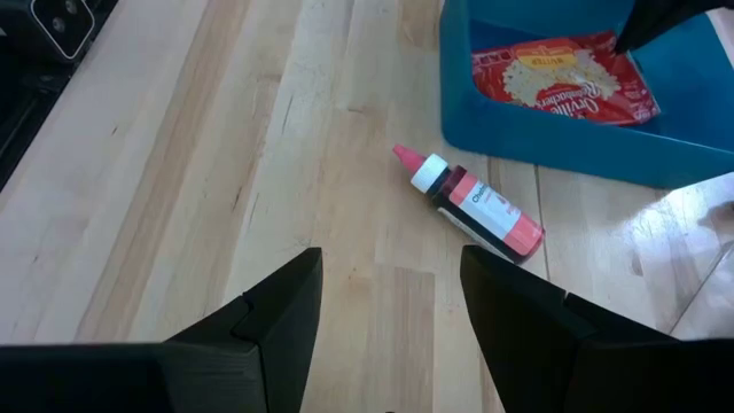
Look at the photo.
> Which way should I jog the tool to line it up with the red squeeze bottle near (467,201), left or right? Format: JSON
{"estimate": "right"}
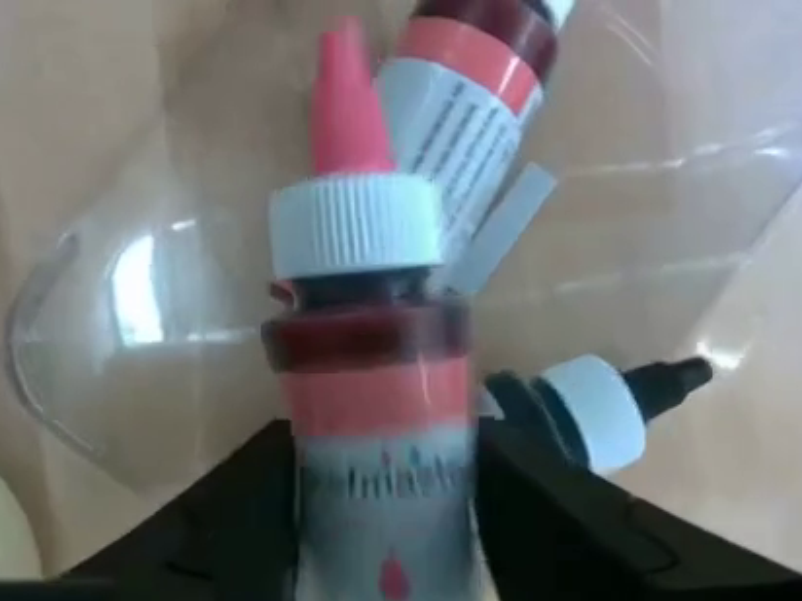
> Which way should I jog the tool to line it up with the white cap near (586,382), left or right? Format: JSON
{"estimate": "right"}
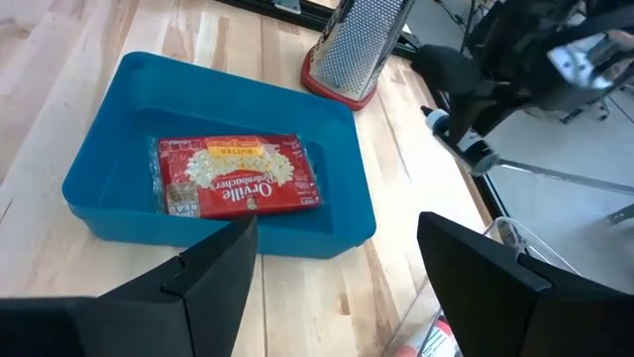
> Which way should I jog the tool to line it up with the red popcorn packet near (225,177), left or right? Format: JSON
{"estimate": "left"}
